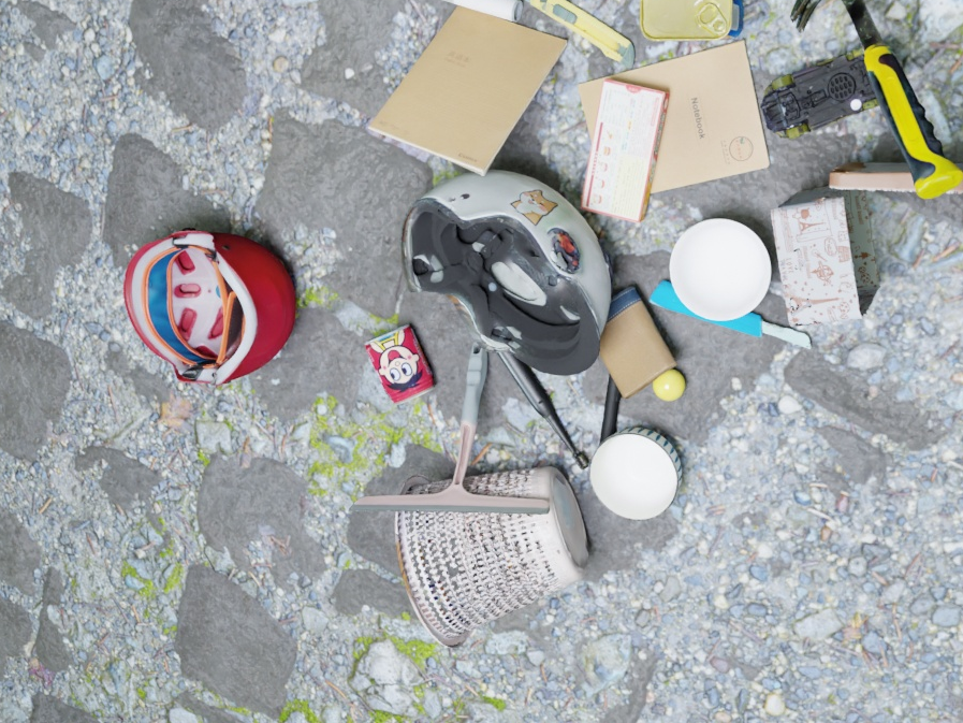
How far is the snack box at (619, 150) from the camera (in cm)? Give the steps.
Edges: (637, 84), (611, 217)
Physical size ~ 16.1 cm
Size in pixels = sqrt((637 - 611)**2 + (217 - 84)**2) = 136 px
Focal length ~ 990 px
Distance from the camera = focal length * physical size / size in pixels = 990 * 16.1 / 136 = 117.2 cm
